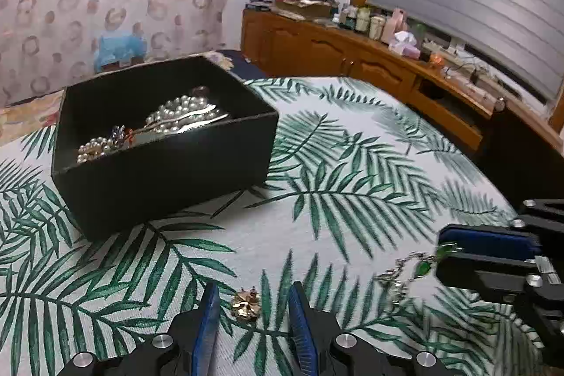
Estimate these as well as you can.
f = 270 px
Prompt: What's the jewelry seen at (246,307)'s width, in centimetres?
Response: 1.5 cm

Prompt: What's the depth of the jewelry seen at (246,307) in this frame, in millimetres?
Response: 129 mm

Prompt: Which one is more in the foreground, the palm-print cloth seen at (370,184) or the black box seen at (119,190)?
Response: the black box

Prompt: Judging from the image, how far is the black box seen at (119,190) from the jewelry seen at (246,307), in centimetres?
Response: 8.8 cm

